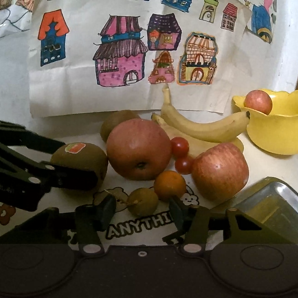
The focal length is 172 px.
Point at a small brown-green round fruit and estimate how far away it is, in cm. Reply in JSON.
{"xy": [142, 202], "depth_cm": 14.9}
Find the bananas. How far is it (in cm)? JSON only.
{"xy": [205, 128], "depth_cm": 24.2}
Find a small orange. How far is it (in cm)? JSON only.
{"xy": [169, 185], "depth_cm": 16.8}
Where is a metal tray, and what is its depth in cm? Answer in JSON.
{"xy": [282, 206], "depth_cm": 17.2}
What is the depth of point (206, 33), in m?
0.23
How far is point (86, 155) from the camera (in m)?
0.16
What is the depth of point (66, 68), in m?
0.20
